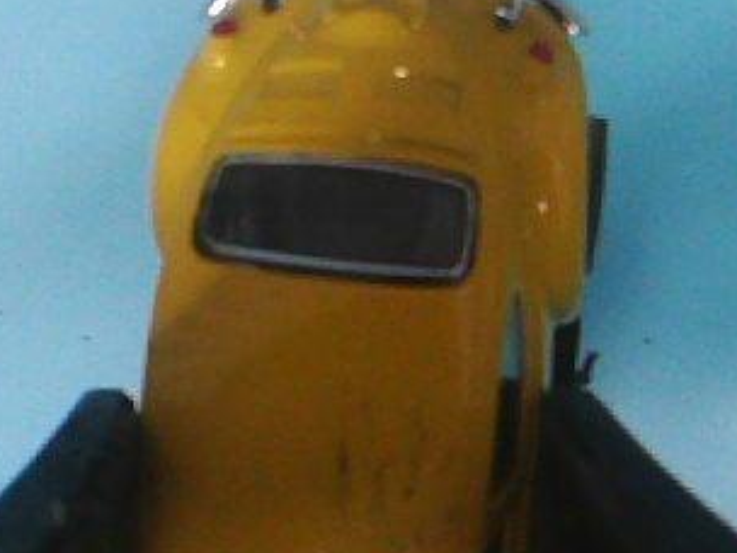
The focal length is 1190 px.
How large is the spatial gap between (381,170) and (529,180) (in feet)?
0.056

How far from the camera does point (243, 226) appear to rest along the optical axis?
0.357ft

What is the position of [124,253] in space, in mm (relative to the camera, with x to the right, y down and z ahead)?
(-50, -5, 243)

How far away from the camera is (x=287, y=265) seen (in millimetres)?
107

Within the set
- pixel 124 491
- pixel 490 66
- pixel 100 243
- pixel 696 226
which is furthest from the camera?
pixel 100 243

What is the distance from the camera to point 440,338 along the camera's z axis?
0.343ft

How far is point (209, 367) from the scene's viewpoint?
0.107 metres

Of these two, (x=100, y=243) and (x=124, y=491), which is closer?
(x=124, y=491)

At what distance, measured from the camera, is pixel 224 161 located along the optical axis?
111mm

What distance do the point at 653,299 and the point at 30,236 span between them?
0.412 ft

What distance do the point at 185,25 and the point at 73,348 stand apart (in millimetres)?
70

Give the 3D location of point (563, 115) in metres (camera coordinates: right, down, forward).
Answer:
(0.020, -0.016, 0.121)

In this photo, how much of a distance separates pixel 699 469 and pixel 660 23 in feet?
0.272

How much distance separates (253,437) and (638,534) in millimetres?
35

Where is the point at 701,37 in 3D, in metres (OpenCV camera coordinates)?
(0.062, -0.044, 0.221)

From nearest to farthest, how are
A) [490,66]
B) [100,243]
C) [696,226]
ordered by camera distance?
[490,66] < [696,226] < [100,243]

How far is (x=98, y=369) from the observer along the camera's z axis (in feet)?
0.806

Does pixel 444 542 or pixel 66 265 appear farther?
pixel 66 265

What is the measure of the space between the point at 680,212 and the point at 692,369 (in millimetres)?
29

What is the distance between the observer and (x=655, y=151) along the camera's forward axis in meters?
0.224

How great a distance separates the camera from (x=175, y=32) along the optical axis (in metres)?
0.238

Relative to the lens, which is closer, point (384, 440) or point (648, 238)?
point (384, 440)

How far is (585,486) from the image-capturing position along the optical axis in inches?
3.66
